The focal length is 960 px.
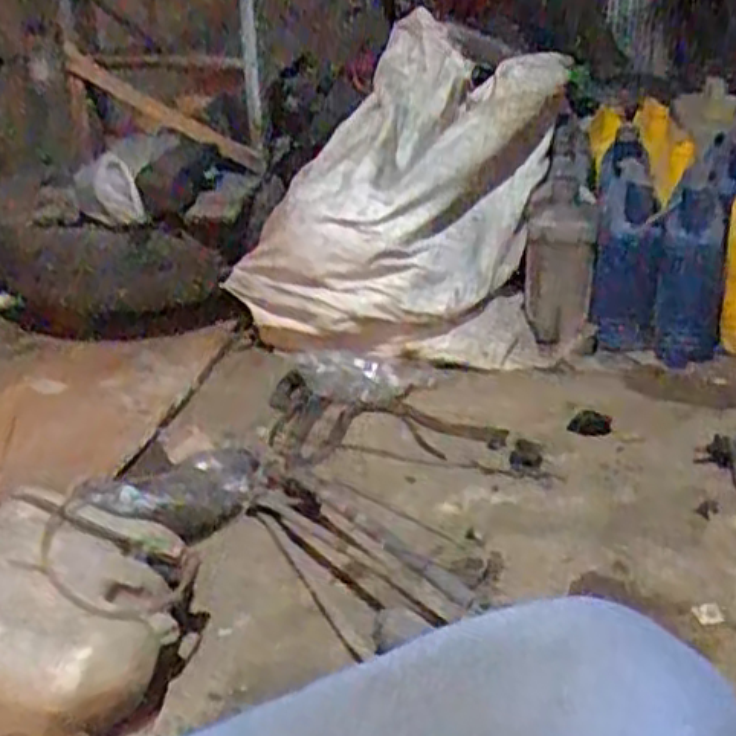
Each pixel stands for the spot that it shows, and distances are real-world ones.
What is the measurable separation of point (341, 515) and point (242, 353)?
49.8 centimetres

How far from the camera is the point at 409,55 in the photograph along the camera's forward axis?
1547 millimetres

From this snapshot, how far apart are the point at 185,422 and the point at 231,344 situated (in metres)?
0.206

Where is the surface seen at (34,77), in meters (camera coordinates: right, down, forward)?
(-0.553, -0.483, 1.605)

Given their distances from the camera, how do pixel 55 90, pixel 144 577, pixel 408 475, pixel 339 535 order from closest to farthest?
pixel 144 577, pixel 339 535, pixel 408 475, pixel 55 90

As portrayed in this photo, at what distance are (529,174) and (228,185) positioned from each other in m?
0.481

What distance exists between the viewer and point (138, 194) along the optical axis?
1.495 meters

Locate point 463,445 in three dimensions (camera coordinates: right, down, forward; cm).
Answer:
(13.3, 10.8, 133.1)

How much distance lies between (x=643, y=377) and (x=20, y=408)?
969 millimetres

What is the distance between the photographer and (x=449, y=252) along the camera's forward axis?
1465 millimetres

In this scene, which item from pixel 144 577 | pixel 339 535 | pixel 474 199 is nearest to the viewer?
pixel 144 577

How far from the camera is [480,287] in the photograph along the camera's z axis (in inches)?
58.26

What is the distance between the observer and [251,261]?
4.995 feet

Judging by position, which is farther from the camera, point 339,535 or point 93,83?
point 93,83

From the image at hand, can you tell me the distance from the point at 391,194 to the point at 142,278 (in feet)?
1.470

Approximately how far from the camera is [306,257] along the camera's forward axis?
1477 mm

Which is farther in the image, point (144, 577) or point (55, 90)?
point (55, 90)

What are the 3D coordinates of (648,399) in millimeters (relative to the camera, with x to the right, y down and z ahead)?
(410, 46, 1381)

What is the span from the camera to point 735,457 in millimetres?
1226

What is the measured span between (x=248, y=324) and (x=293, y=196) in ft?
0.714

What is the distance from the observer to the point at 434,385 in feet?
4.713

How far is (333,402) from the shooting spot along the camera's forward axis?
1.438 m
